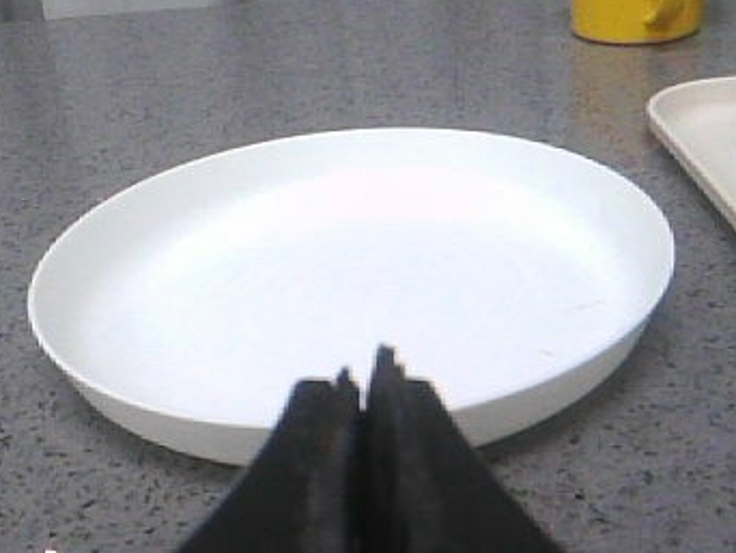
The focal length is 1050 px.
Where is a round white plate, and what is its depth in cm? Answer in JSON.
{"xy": [354, 280], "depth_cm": 33.1}
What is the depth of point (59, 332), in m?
0.288
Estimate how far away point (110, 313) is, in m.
0.316
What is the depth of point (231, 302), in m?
0.326
